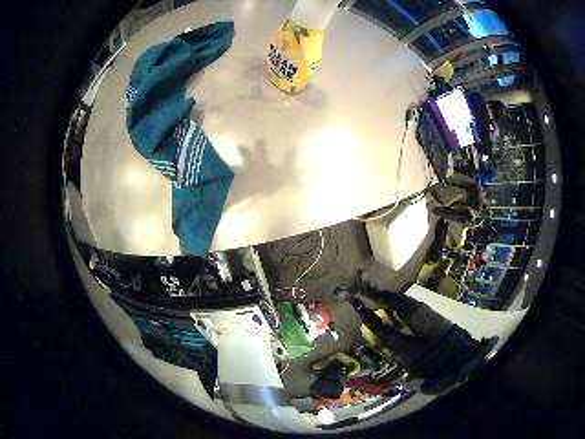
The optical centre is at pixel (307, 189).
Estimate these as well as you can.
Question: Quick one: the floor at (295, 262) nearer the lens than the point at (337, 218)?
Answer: No

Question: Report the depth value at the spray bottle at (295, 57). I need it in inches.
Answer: 6.5 inches

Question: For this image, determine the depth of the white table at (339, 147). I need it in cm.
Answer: 29.6 centimetres

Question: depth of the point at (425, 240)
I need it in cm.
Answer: 168.8 centimetres

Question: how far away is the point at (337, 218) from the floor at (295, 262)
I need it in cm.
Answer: 86.5 centimetres

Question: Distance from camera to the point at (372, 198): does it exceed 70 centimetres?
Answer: No

